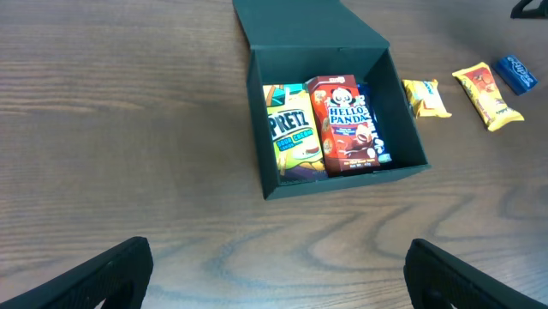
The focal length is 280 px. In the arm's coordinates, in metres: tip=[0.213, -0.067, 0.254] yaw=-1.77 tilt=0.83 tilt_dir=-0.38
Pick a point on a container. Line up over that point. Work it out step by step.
Container: at (402, 129)
Where the gripper would land: (233, 257)
Error right in the picture ≈ 0.218 m
Error up in the picture ≈ 0.167 m
Picture right, in the arm's axes = (cos(yaw), sin(yaw)) = (cos(-1.77), sin(-1.77)) = (-0.198, -0.980)
Picture up, in the arm's axes = (-sin(yaw), cos(yaw)) = (0.980, -0.198)
Move = error right × picture right + error up × picture up = 0.218 × (-0.198, -0.980) + 0.167 × (0.980, -0.198) = (0.120, -0.247) m
Target = tip + move = (0.213, -0.067) + (0.120, -0.247) = (0.333, -0.314) m
Length of the move = √(0.120² + (-0.247)²) = 0.275 m
Already lined up (within 0.02 m)? 0.275 ≥ 0.02, so no
